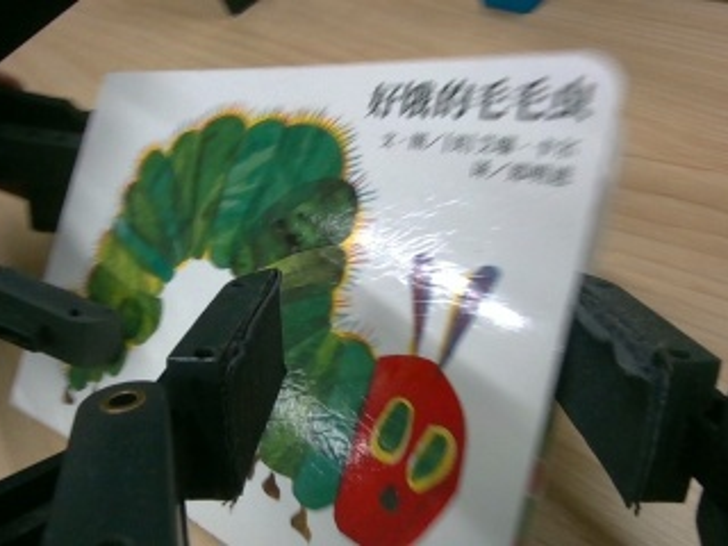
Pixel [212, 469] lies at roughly 3 in from the camera.
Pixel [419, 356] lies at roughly 4 in from the camera.
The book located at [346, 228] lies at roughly 5 in from the camera.
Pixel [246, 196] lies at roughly 6 in from the camera.
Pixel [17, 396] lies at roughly 8 in from the camera.
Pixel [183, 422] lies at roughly 3 in from the camera.
